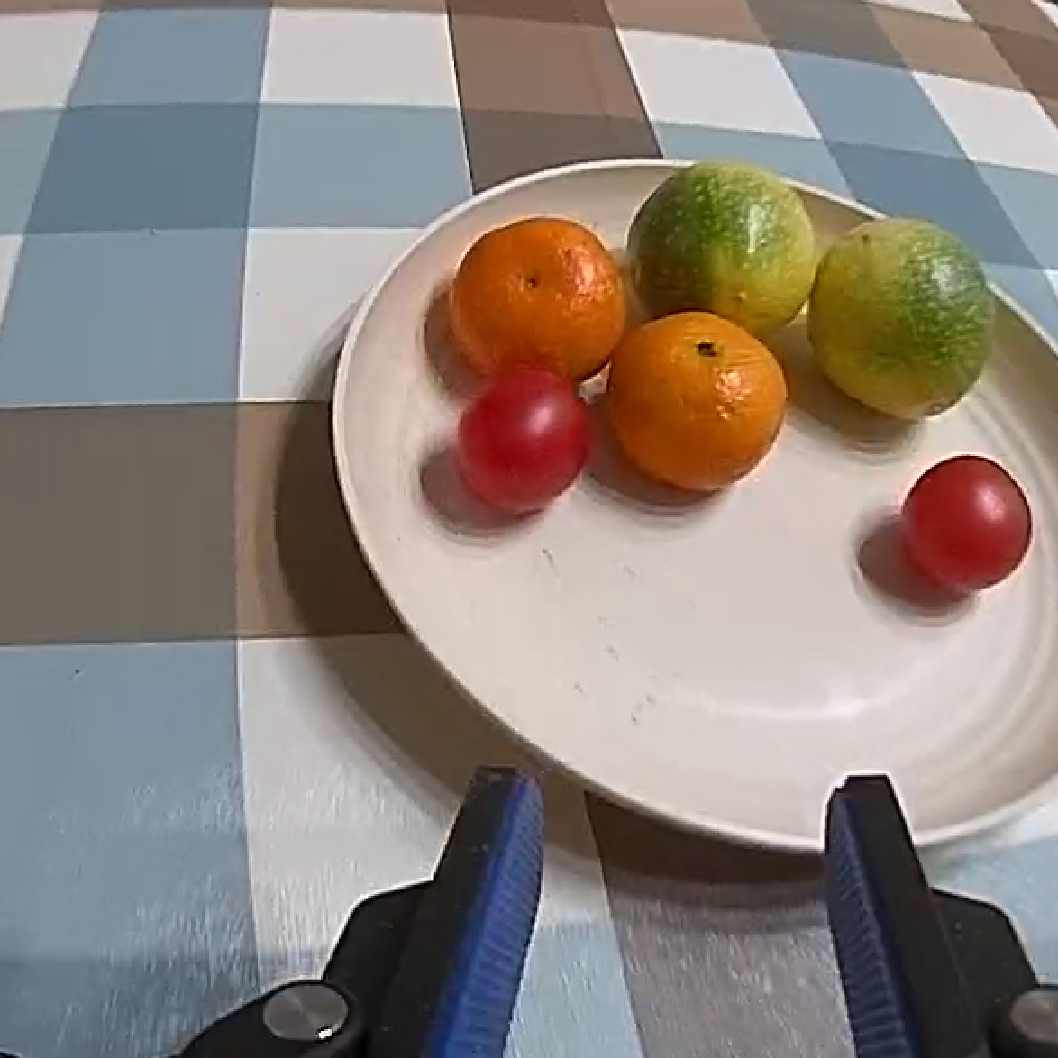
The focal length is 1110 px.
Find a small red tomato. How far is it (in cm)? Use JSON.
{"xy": [963, 521], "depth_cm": 25.1}
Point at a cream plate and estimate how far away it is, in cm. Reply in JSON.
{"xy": [732, 651], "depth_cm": 24.3}
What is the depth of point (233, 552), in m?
0.227
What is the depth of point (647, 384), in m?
0.245
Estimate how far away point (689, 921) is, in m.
0.206
